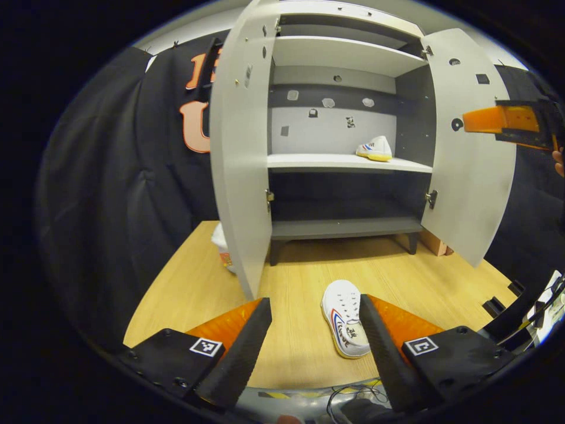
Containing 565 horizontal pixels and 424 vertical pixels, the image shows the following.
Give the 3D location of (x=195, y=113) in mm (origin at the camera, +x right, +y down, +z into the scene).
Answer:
(-408, -487, 672)

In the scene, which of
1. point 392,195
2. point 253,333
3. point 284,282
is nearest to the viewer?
point 253,333

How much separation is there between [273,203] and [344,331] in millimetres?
530

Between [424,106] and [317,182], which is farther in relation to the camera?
[317,182]

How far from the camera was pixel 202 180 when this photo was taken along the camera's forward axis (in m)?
0.82

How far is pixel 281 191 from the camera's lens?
719mm

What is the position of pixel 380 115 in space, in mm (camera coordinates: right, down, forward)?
(367, -441, 577)

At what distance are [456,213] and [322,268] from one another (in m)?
0.41

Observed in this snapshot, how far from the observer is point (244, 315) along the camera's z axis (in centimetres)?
11.6

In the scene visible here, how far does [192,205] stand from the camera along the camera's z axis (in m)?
0.88

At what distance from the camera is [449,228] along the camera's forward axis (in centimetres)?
34.7

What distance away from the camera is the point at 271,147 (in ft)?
2.16

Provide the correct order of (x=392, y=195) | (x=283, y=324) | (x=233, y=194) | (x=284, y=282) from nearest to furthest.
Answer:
(x=233, y=194)
(x=283, y=324)
(x=284, y=282)
(x=392, y=195)

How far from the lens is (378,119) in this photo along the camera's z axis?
1.926 ft

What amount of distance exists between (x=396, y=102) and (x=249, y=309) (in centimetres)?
85.0

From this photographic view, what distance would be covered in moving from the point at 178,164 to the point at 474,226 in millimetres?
1106

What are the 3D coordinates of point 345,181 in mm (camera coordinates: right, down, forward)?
(246, -137, 700)

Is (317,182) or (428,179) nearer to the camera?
(428,179)

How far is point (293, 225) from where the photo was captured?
0.52 metres

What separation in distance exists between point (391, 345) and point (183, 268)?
0.61 m

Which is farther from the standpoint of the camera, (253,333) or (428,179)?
(428,179)

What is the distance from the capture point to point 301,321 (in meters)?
0.33

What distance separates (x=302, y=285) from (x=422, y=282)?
339 millimetres
